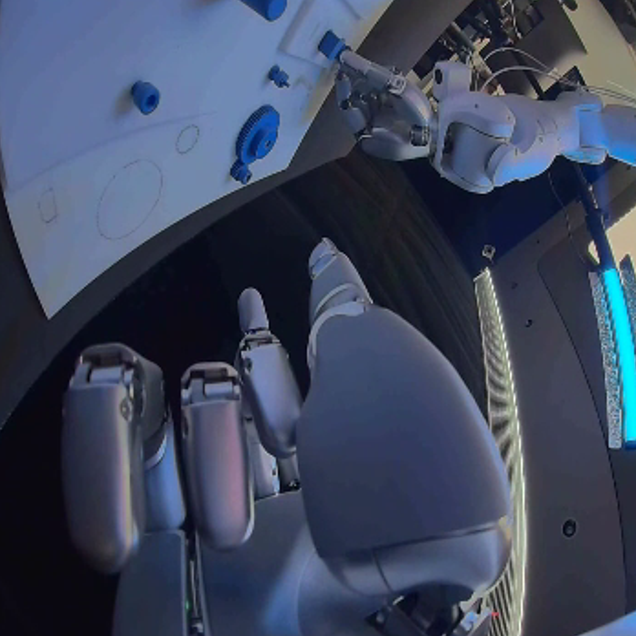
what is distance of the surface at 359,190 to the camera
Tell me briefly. 1.46 metres.
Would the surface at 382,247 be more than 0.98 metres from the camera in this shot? yes
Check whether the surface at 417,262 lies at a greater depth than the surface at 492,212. no
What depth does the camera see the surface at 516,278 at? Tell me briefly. About 2.09 metres from the camera.
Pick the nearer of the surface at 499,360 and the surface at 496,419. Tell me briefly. The surface at 496,419.
